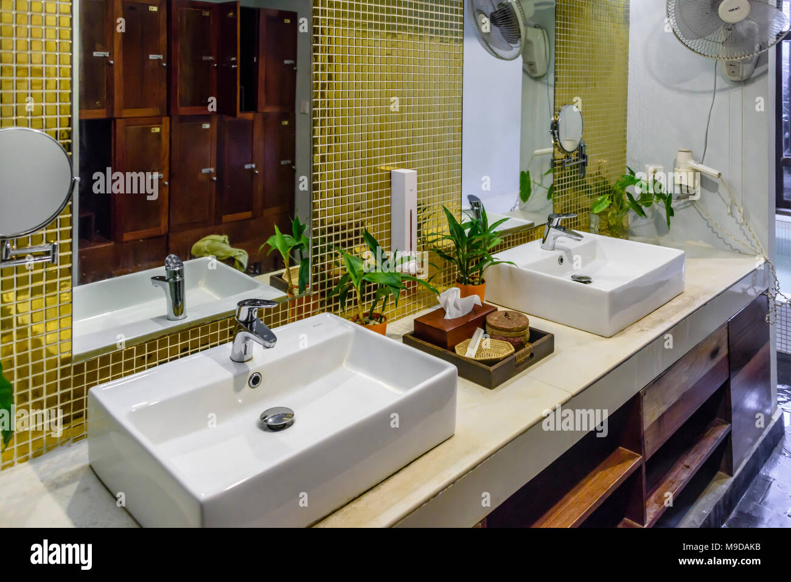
The overall length of the wooden tray works out to 0.3 metres.
A straight line from the wooden tissue box at (451, 326) to the wooden tray at (490, 370) would be 0.2 metres long.
Measured in 3D, the distance from the white soap dispenser at (404, 216) to the woven wicker basket at (487, 349) is 0.4 metres.
Based on the photo, the length of the white soap dispenser is estimated at 0.3 metres.
The maximum extent of the wooden tissue box at (451, 326) is roughly 0.2 metres.
